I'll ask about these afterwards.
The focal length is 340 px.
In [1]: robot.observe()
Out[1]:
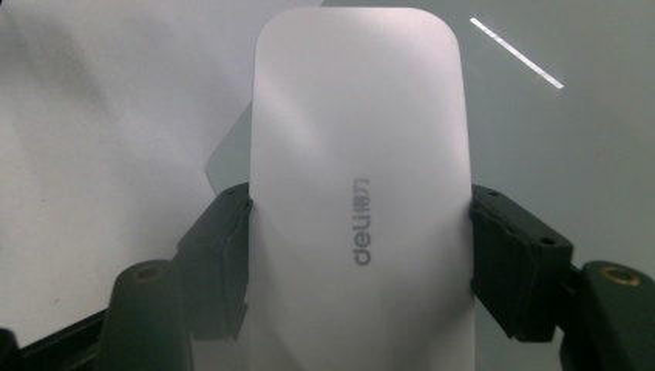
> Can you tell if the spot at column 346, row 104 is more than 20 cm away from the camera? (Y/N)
N
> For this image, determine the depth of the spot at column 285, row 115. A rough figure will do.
9 cm.
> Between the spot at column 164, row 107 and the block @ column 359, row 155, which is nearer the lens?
The block @ column 359, row 155, I think.
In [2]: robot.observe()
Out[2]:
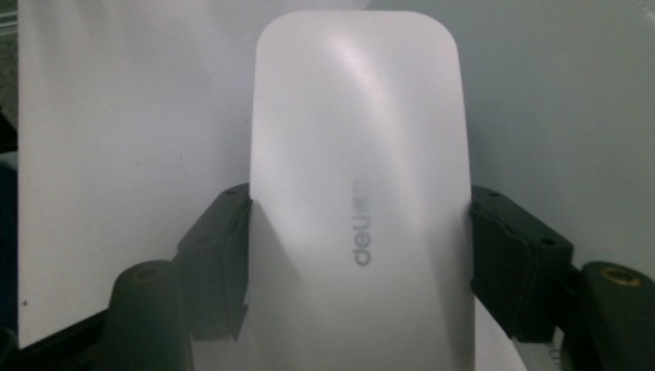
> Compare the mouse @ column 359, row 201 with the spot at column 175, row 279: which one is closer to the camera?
The closer one is the spot at column 175, row 279.
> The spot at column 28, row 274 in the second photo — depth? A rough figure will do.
It's roughly 13 cm from the lens.
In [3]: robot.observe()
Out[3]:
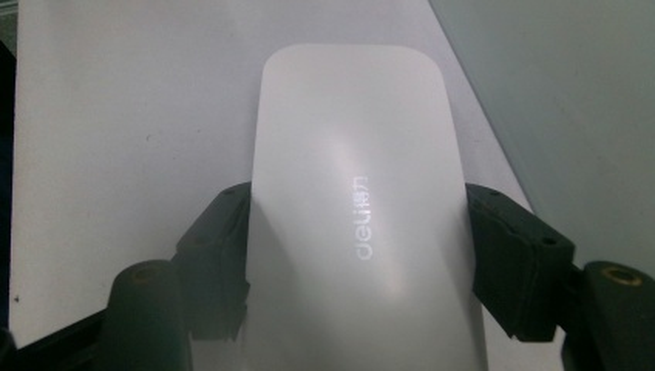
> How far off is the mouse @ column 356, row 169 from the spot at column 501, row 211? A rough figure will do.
It comes to 4 cm.
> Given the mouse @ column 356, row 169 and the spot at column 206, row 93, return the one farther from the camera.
I think the spot at column 206, row 93.
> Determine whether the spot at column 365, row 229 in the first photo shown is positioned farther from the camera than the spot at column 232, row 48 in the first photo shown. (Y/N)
N
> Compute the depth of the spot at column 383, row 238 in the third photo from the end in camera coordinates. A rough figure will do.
I'd estimate 9 cm.
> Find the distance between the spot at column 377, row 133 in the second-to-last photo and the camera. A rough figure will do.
Roughly 9 cm.
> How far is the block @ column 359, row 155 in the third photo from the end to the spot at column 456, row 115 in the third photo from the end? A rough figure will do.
Roughly 3 cm in a straight line.
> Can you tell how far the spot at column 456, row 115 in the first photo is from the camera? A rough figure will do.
9 cm from the camera.
